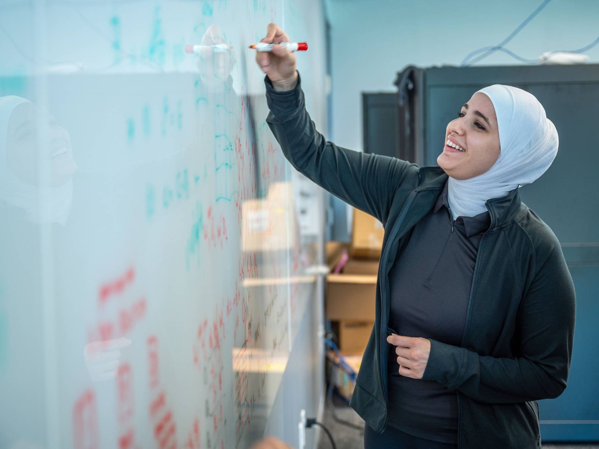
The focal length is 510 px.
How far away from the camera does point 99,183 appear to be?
0.35 m

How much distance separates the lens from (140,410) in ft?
1.39

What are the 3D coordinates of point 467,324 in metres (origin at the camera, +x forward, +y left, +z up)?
(1.06, -0.35, -0.21)

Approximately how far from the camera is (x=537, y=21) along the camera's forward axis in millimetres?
4068

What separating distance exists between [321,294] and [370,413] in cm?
167

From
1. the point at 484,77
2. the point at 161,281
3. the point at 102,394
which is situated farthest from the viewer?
the point at 484,77

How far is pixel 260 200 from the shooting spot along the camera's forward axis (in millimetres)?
967

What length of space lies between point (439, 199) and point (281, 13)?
57 cm

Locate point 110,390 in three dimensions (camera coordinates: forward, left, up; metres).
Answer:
(0.37, 0.14, -0.12)

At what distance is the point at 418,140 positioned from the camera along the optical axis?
227cm

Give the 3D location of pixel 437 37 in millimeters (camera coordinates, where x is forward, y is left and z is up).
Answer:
(4175, -1128, 1531)

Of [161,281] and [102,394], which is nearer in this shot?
[102,394]

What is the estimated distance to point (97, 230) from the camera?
353mm

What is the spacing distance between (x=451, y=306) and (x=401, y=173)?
0.31 meters

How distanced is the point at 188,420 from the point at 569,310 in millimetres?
831

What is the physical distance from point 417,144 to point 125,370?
2.07m

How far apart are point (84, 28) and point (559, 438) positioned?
8.69 feet

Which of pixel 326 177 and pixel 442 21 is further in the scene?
pixel 442 21

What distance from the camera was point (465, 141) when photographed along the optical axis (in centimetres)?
107

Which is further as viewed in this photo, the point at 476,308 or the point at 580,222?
the point at 580,222

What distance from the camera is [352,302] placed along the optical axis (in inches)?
119

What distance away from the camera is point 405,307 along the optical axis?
3.60ft

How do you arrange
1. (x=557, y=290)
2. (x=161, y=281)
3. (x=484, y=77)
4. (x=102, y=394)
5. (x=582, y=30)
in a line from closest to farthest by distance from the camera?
(x=102, y=394)
(x=161, y=281)
(x=557, y=290)
(x=484, y=77)
(x=582, y=30)
